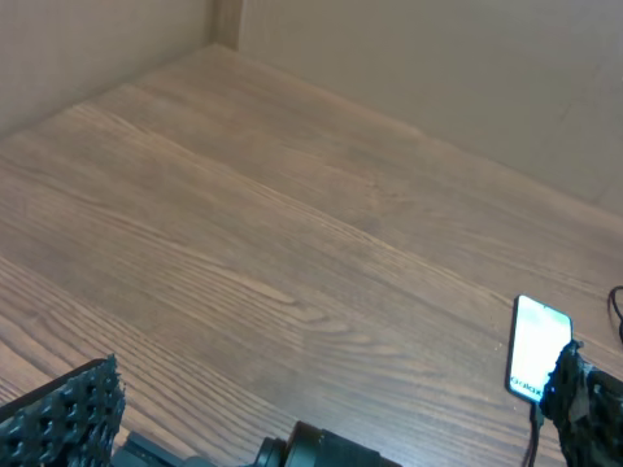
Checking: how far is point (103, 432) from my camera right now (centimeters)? 8.4
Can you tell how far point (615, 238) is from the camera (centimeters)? 73.8
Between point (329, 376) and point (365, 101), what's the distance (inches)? 24.4
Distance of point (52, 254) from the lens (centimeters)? 46.4
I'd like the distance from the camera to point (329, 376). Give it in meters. 0.432
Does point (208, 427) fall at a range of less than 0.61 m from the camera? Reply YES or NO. YES
